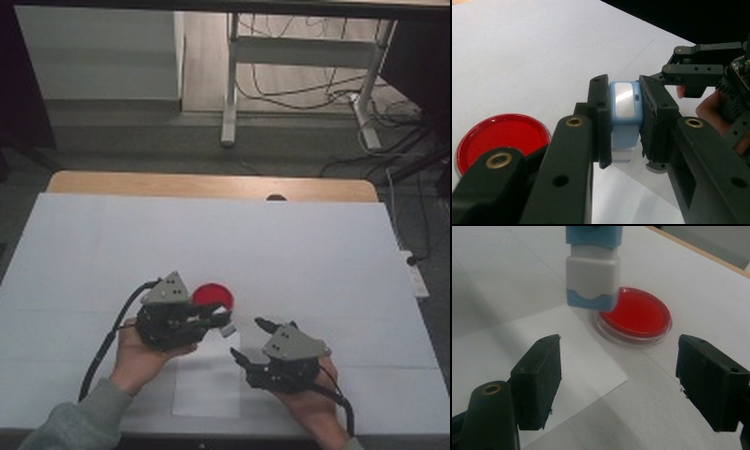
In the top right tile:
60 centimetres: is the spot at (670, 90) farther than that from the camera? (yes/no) No
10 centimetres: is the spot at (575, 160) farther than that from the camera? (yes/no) No
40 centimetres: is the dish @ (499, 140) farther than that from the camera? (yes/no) No
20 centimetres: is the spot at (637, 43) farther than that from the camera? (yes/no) Yes
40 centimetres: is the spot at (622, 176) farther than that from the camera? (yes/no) No
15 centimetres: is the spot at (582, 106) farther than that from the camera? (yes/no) No
